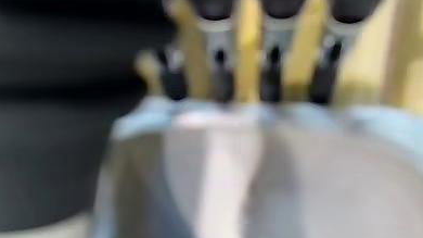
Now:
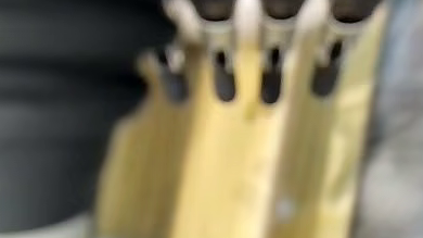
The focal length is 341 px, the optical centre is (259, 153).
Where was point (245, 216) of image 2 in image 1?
hidden
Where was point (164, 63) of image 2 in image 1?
on the gripper
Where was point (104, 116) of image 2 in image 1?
on the gripper
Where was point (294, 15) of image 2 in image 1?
on the gripper
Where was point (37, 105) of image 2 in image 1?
on the gripper
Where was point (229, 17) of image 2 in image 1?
on the gripper
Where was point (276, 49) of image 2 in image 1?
on the gripper
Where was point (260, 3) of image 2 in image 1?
on the gripper
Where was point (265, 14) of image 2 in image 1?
on the gripper
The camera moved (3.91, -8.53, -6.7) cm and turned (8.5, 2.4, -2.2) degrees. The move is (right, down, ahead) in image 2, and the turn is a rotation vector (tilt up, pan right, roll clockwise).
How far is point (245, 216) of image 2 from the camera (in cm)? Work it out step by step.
Match in image 1: hidden, so can't triangulate
Depth by eye ≈ 24.5 cm
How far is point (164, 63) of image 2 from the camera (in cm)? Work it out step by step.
Match in image 1: it moves with the camera, so can't triangulate
Depth by eye ≈ 13.2 cm
